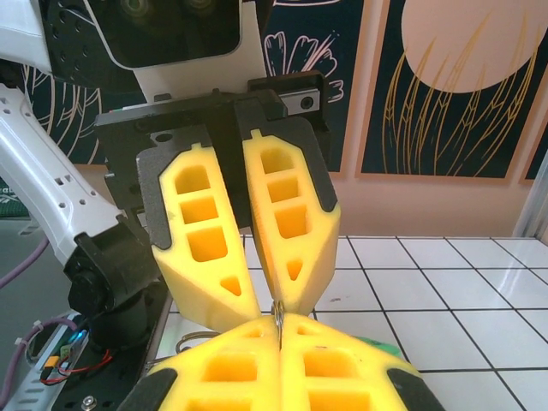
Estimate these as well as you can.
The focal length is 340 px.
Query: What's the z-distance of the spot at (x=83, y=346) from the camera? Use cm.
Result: The camera is 39.3 centimetres from the spot at (x=83, y=346).
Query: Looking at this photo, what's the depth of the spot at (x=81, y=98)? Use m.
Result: Roughly 0.585 metres from the viewpoint.
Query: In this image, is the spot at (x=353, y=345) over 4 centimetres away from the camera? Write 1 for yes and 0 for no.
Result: 1
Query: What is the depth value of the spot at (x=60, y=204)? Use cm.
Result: About 32.2 centimetres from the camera.
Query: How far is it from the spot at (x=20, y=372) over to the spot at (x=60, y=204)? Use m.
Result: It's about 0.199 metres.
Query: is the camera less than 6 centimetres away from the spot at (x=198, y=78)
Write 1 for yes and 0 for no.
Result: 0
